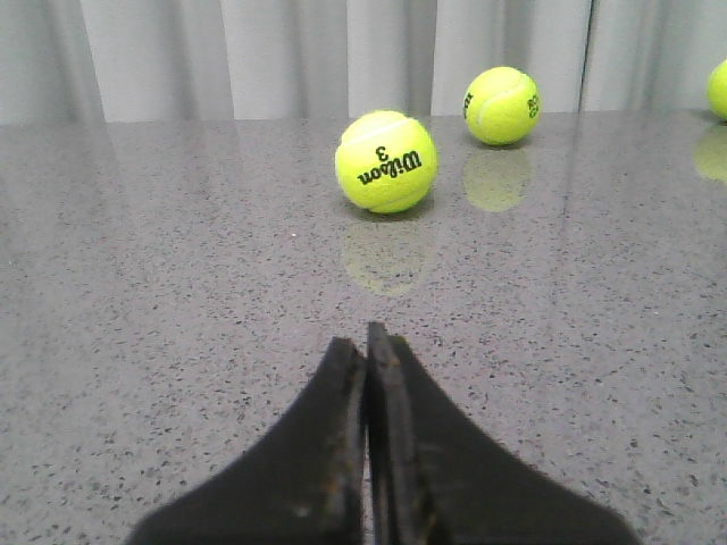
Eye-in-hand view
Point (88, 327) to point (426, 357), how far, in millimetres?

172 millimetres

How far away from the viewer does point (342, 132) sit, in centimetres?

60.8 centimetres

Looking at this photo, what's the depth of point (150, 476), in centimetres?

19.6 centimetres

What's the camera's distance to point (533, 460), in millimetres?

193 millimetres

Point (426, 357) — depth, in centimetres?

24.6 centimetres

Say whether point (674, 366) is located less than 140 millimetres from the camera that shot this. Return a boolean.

False

